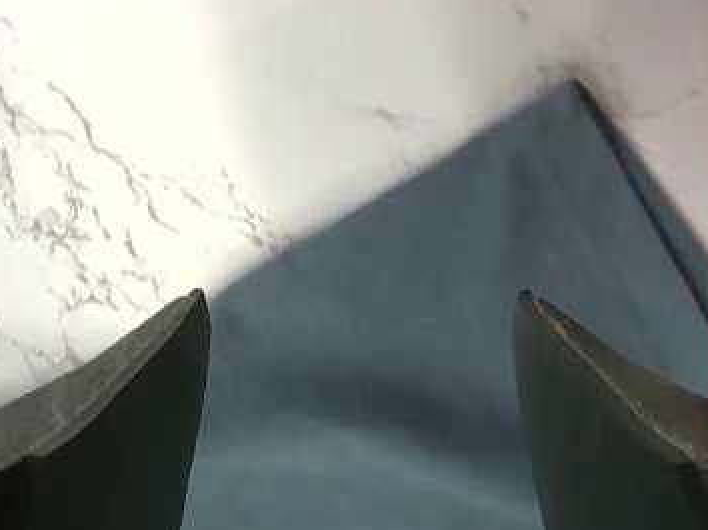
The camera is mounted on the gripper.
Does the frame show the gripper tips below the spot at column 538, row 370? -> No
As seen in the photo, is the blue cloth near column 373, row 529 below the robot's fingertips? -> Yes
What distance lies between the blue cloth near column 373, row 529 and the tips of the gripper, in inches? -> Around 5.7 inches
